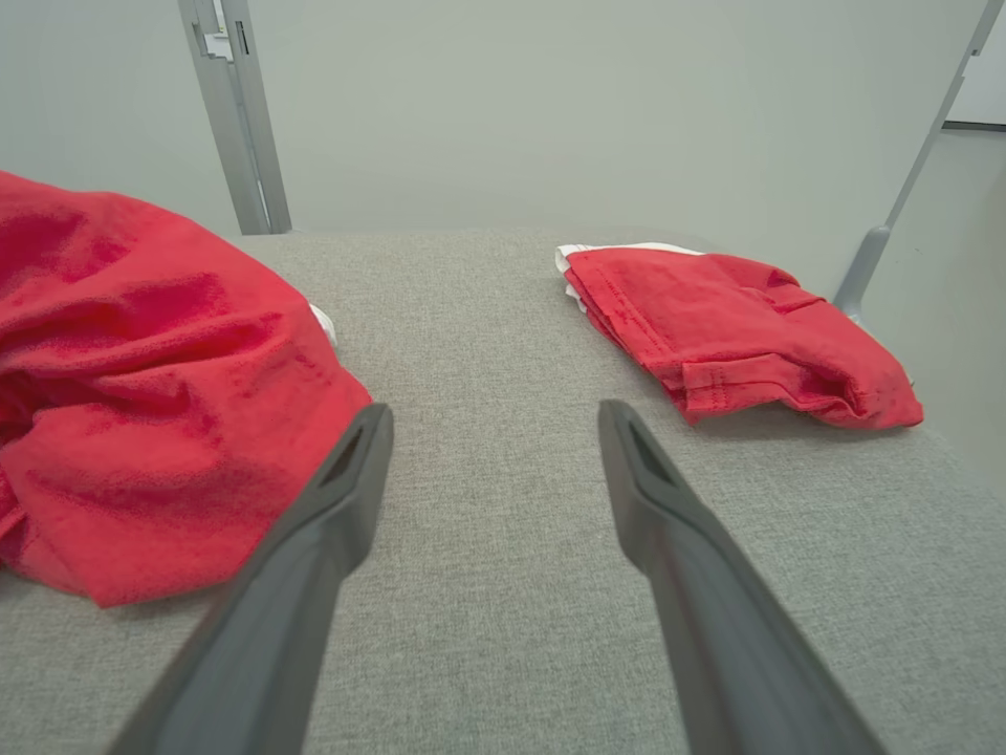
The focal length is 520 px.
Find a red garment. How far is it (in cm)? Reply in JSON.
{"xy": [121, 358], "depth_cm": 17.0}
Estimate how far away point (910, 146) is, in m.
0.736
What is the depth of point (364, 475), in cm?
9.1
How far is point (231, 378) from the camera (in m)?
0.175
